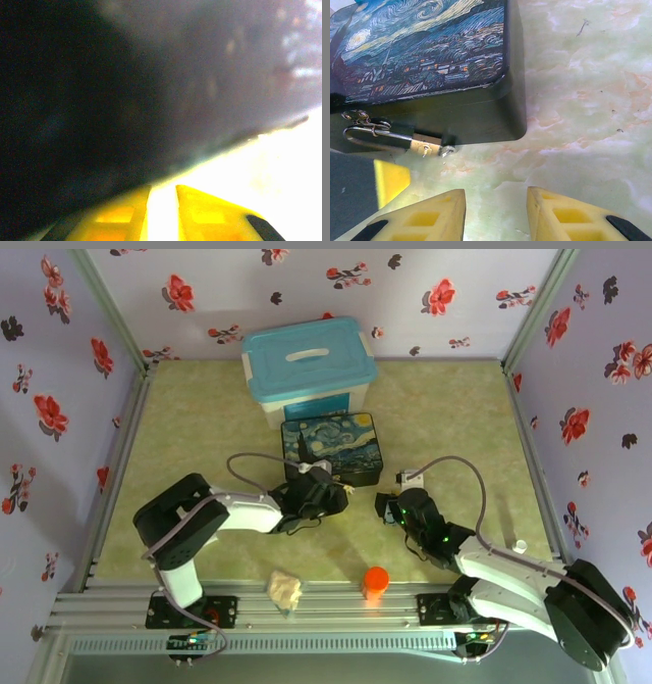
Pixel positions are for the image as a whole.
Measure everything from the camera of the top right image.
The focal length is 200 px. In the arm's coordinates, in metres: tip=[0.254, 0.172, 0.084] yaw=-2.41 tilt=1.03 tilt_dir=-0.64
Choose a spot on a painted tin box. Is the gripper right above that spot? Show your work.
Painted tin box: at (425, 47)
Where the gripper would land: (525, 214)
Error right in the picture ≈ -0.050 m
Error up in the picture ≈ 0.111 m
Picture right, in the arm's axes = (cos(yaw), sin(yaw)) = (cos(-2.41), sin(-2.41)) = (-0.744, -0.668)
Picture up, in the arm's axes = (-sin(yaw), cos(yaw)) = (0.668, -0.744)
Move = error right × picture right + error up × picture up = -0.050 × (-0.744, -0.668) + 0.111 × (0.668, -0.744) = (0.111, -0.049) m
Goal = tip + move = (0.254, 0.172) + (0.111, -0.049) = (0.365, 0.123) m
Length of the move = √(0.111² + (-0.049)²) = 0.121 m
Lined up (within 0.02 m)? 0.121 ≥ 0.02, so no
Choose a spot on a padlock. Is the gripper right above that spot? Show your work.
Padlock: at (425, 143)
Where the gripper would land: (525, 214)
Error right in the picture ≈ -0.079 m
Error up in the picture ≈ 0.059 m
Picture right, in the arm's axes = (cos(yaw), sin(yaw)) = (cos(-2.41), sin(-2.41)) = (-0.744, -0.668)
Picture up, in the arm's axes = (-sin(yaw), cos(yaw)) = (0.668, -0.744)
Move = error right × picture right + error up × picture up = -0.079 × (-0.744, -0.668) + 0.059 × (0.668, -0.744) = (0.098, 0.009) m
Goal = tip + move = (0.254, 0.172) + (0.098, 0.009) = (0.352, 0.181) m
Length of the move = √(0.098² + 0.009²) = 0.098 m
Lined up (within 0.02 m)? 0.098 ≥ 0.02, so no
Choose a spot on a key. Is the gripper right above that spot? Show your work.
Key: at (448, 149)
Where the gripper would land: (525, 214)
Error right in the picture ≈ -0.068 m
Error up in the picture ≈ 0.061 m
Picture right, in the arm's axes = (cos(yaw), sin(yaw)) = (cos(-2.41), sin(-2.41)) = (-0.744, -0.668)
Picture up, in the arm's axes = (-sin(yaw), cos(yaw)) = (0.668, -0.744)
Move = error right × picture right + error up × picture up = -0.068 × (-0.744, -0.668) + 0.061 × (0.668, -0.744) = (0.091, 0.000) m
Goal = tip + move = (0.254, 0.172) + (0.091, 0.000) = (0.345, 0.172) m
Length of the move = √(0.091² + 0.000²) = 0.091 m
Lined up (within 0.02 m)? 0.091 ≥ 0.02, so no
